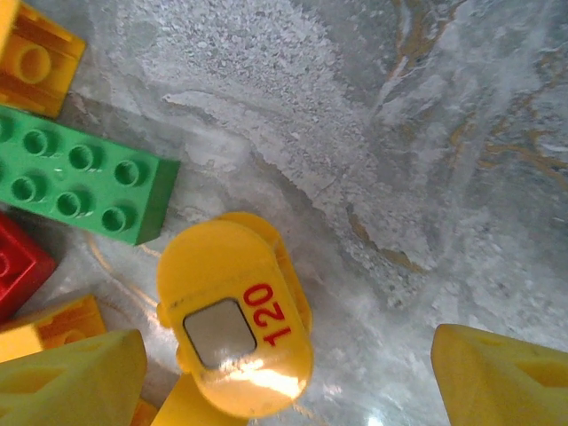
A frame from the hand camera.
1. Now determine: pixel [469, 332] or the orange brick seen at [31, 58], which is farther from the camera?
The orange brick seen at [31, 58] is further.
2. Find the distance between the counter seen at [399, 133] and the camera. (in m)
Depth: 0.13 m.
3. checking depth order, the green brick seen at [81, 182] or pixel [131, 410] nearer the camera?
Pixel [131, 410] is closer to the camera.
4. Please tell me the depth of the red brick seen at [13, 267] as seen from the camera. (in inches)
Roughly 5 in.
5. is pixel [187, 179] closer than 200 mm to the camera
yes
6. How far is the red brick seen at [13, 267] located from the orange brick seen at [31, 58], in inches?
Somewhere around 3 in.
